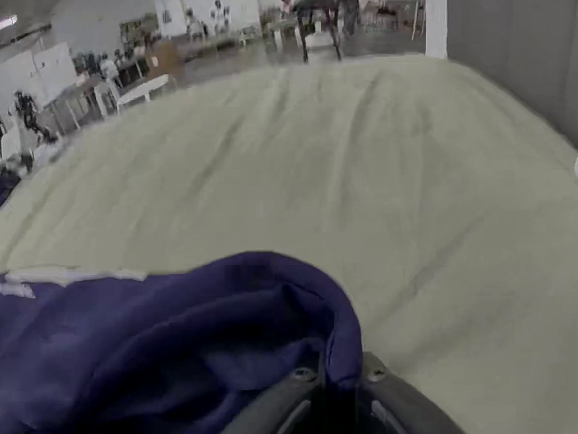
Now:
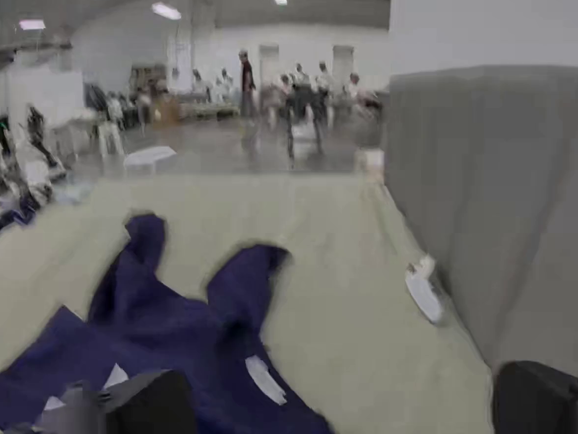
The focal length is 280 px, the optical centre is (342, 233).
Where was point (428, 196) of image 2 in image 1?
[560, 49]
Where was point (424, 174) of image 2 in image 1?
[544, 20]
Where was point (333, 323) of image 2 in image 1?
[509, 260]
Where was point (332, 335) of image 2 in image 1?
[521, 289]
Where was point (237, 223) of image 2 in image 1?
[260, 113]
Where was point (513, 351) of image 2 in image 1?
out of view
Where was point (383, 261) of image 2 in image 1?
[523, 142]
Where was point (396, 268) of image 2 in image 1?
[546, 152]
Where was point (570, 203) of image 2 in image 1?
out of view
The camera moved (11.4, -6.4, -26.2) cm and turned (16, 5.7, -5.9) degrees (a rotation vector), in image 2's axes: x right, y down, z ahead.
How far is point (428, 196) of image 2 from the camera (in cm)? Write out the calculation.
Match in image 1: (560, 49)
Lens distortion: too large to triangulate
Depth ≈ 62.0 cm
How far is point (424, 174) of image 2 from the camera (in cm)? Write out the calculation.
Match in image 1: (544, 20)
Lens distortion: too large to triangulate
Depth ≈ 64.3 cm
